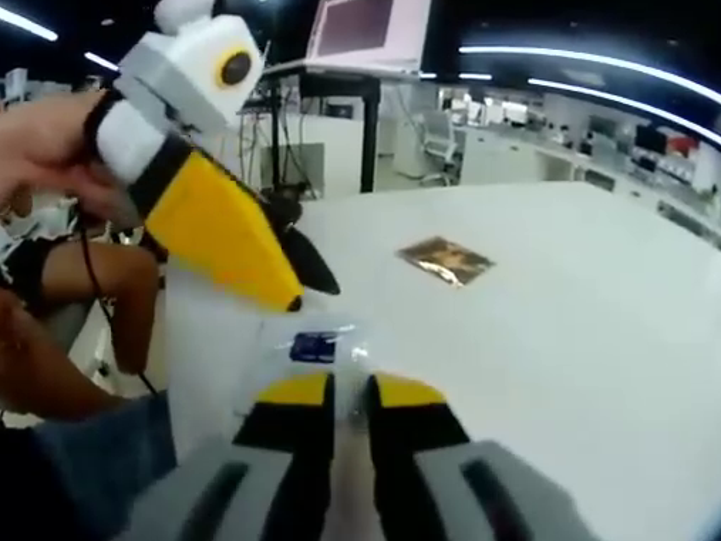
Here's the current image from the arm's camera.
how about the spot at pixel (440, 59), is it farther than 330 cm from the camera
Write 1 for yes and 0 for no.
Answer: 1
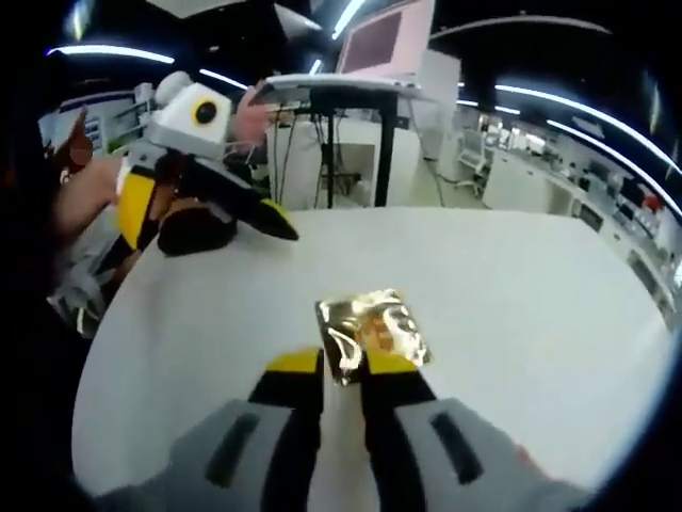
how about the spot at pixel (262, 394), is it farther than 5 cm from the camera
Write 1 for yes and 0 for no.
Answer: 1
